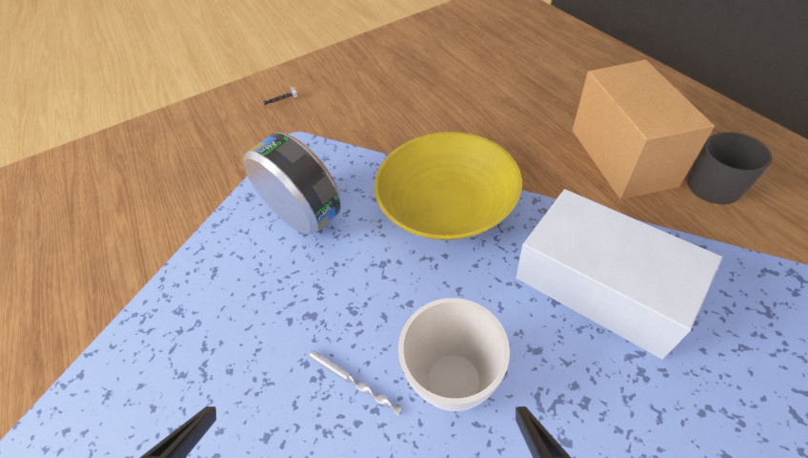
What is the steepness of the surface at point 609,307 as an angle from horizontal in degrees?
90°

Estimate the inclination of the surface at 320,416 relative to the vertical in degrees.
90°

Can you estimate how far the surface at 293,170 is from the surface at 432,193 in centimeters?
13.0 centimeters

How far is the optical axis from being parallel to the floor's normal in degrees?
39°

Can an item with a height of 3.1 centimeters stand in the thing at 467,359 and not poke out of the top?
Yes

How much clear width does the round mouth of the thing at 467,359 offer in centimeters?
5.7 centimeters

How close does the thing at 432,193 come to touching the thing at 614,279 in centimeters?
2.6 centimeters

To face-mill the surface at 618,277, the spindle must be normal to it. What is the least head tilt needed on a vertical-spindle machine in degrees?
0°

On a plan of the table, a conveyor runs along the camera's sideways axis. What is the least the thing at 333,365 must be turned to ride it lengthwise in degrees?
33°

